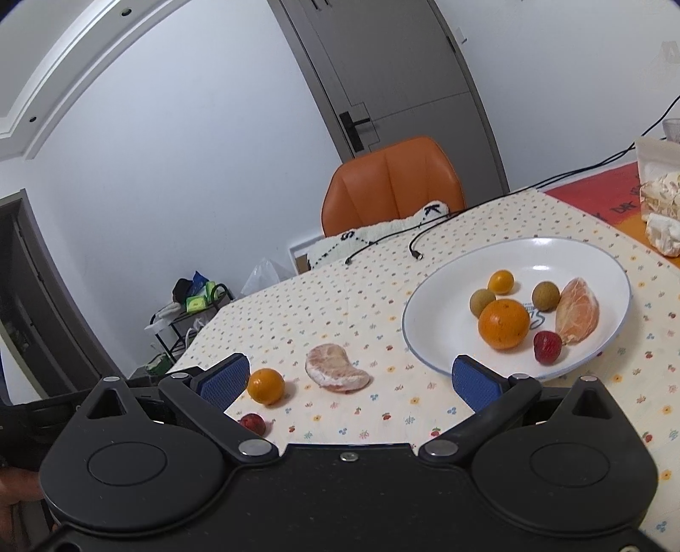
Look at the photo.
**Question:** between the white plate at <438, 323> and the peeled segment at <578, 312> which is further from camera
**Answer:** The white plate

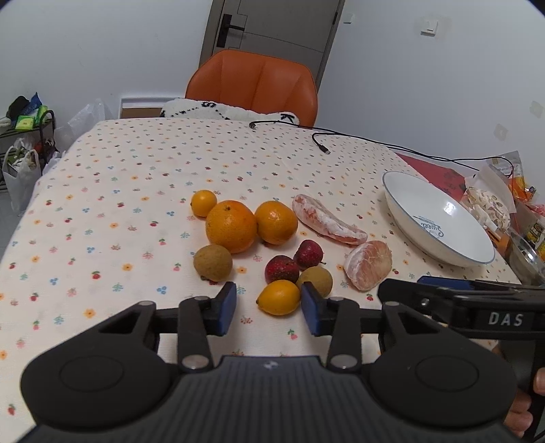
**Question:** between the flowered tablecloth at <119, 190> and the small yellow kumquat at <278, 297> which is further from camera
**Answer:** The flowered tablecloth

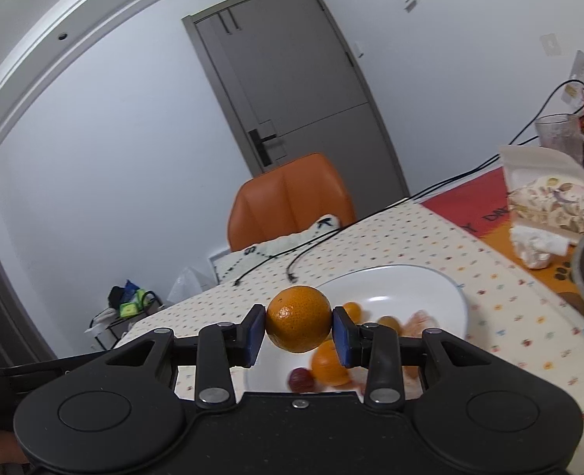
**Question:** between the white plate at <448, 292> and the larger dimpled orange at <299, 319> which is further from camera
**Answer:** The white plate

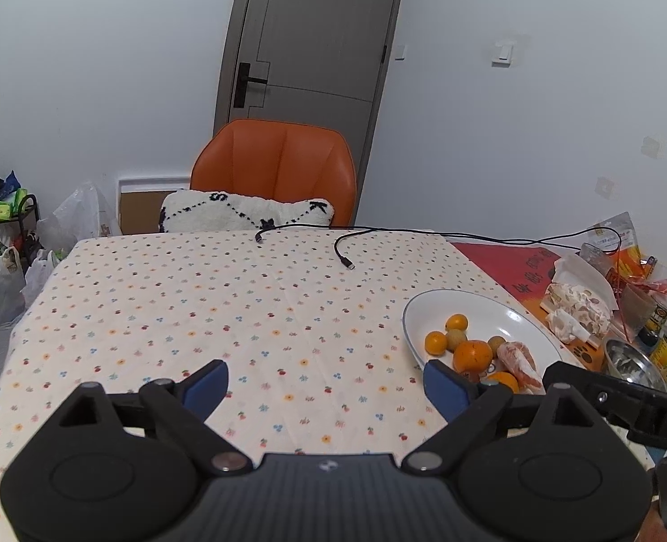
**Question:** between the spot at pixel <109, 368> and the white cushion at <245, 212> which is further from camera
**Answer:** The white cushion at <245, 212>

